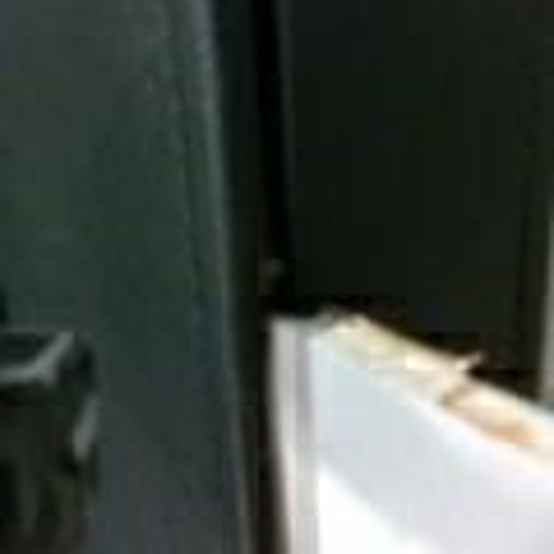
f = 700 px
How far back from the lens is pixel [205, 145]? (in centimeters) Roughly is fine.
7 centimeters
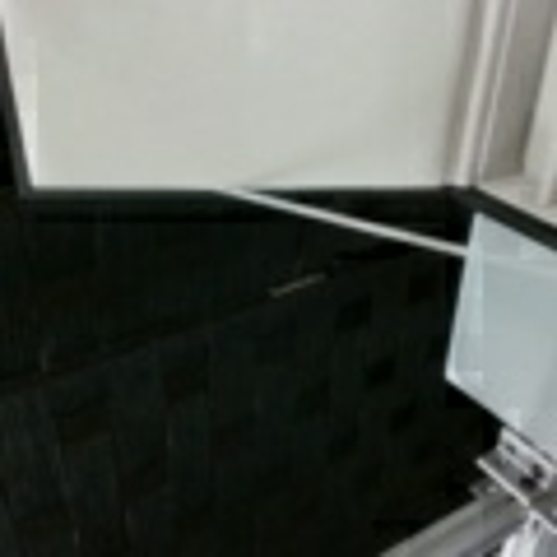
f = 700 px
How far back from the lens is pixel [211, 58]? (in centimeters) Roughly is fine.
26 centimeters
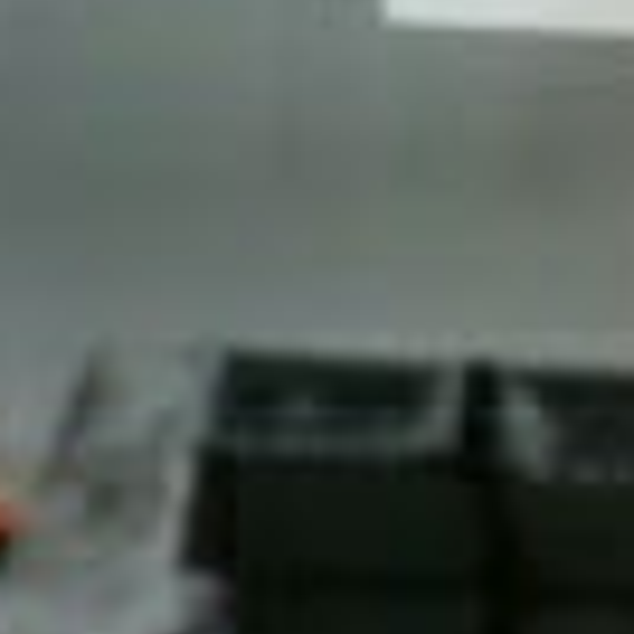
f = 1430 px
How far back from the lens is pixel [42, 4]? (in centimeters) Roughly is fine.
17 centimeters
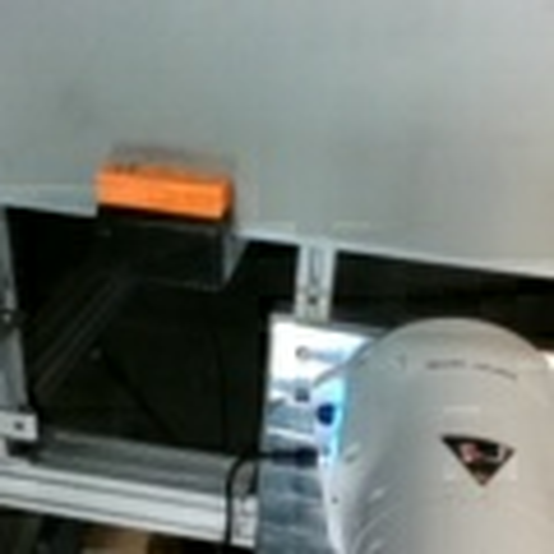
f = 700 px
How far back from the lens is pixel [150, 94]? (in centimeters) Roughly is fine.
30 centimeters
